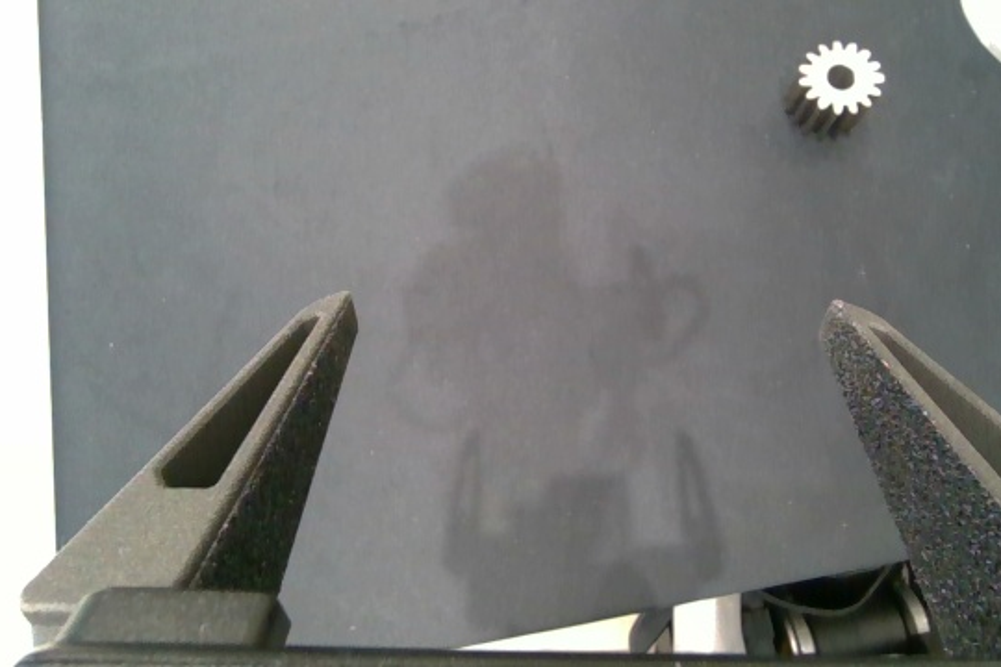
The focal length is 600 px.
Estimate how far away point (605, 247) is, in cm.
32.7
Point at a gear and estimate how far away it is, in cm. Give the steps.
Location: (833, 91)
Endpoints: (804, 64), (863, 112)
Apparent size = √((863 − 804)² + (112 − 64)²) = 76 px
Real size ≈ 3.9 cm
Depth = focal length × real size ÷ apparent size = 600 × 3.9 ÷ 76 = 30.8 cm
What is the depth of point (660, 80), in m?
0.344
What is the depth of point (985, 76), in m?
0.335
